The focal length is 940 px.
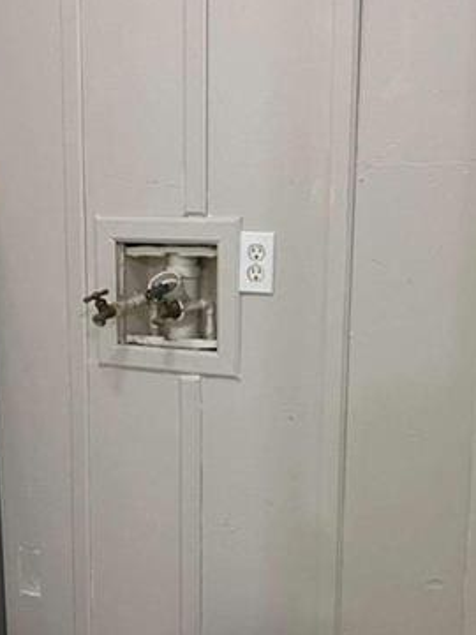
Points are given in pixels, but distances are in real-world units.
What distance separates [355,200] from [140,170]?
1.48ft

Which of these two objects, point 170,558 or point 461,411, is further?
point 170,558

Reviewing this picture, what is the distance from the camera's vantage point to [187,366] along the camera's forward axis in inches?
73.8

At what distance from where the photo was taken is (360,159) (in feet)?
5.56

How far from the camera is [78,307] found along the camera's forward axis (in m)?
1.98

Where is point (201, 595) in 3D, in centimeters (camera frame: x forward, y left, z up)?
(192, 8, -58)

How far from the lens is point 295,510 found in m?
1.80

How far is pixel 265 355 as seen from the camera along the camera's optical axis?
1801 millimetres

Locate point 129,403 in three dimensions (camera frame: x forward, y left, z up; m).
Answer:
(1.95, 0.23, -0.18)

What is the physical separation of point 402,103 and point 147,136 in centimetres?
51

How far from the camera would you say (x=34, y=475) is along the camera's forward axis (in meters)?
2.08

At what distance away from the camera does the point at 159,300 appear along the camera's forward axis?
1.84 metres

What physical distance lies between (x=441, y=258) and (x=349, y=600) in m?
0.67

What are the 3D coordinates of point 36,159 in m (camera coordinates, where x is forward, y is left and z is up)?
(2.00, 0.42, 0.32)

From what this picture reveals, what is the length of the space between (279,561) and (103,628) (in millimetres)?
479

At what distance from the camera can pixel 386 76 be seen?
167 centimetres

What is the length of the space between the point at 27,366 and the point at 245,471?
560 mm

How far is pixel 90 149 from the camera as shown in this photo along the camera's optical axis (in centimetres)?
193

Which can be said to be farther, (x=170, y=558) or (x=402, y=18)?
(x=170, y=558)

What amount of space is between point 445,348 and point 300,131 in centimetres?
47
